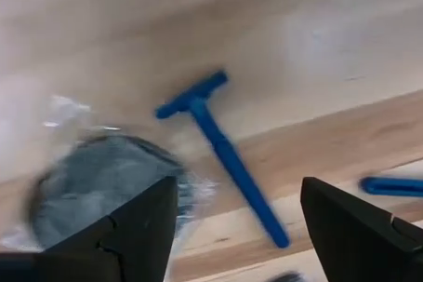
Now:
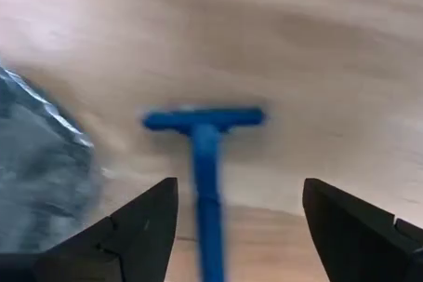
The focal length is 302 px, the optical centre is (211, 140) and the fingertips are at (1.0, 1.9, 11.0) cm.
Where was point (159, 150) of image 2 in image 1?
[177, 128]
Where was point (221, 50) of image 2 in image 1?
[179, 46]
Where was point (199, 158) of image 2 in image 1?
[201, 121]
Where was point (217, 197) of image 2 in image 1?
[225, 139]
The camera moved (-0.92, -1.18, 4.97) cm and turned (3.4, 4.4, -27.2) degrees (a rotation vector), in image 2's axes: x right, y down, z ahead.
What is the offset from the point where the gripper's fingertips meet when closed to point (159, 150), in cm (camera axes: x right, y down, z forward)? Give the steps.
Match in image 1: (177, 128)
Lens distortion: small
With the camera's turn undone = (177, 128) rotated by (-3.4, -4.4, 27.2) degrees = (159, 125)
Disparity in y = 125 - 150 = -25 px
Pixels from centre = 125 - 140 = -15 px
Depth = (focal length * move down - pixels from centre * move ahead) / disparity = (302 * (-1.18) - (-15) * 4.97) / (-25) = (-356.36 - (-74.55)) / (-25) = -281.81 / (-25) = 11.3 cm
Right of the camera = (x - centre x) * depth / focal length = (159 - 211) * 11.3 / 302 = -1.9 cm
Down from the camera = (y - centre y) * depth / focal length = (150 - 140) * 11.3 / 302 = 0.4 cm
Offset = (right, down, depth) - fingertips = (-1.9, 0.4, 11.3) - (1.0, 1.9, 11.0) = (-2.9, -1.5, 0.3) cm
If I closed now, would that point be between the fingertips? maybe
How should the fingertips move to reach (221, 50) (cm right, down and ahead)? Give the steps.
Match in image 1: (179, 46)
Lens distortion: small
With the camera's turn undone = (179, 46) rotated by (-3.4, -4.4, 27.2) degrees = (199, 55)
Disparity in x = 199 - 221 = -22 px
Pixels from centre = 199 - 211 = -12 px
Depth = (focal length * move right - pixels from centre * move ahead) / disparity = (302 * (-0.92) - (-12) * 4.97) / (-22) = (-277.84 - (-59.64)) / (-22) = -218.2 / (-22) = 9.9 cm
Right of the camera = (x - centre x) * depth / focal length = (221 - 211) * 9.9 / 302 = 0.3 cm
Down from the camera = (y - centre y) * depth / focal length = (50 - 140) * 9.9 / 302 = -3.0 cm
Offset = (right, down, depth) - fingertips = (0.3, -3.0, 9.9) - (1.0, 1.9, 11.0) = (-0.7, -4.9, -1.1) cm
If I closed now, would that point be between the fingertips? no
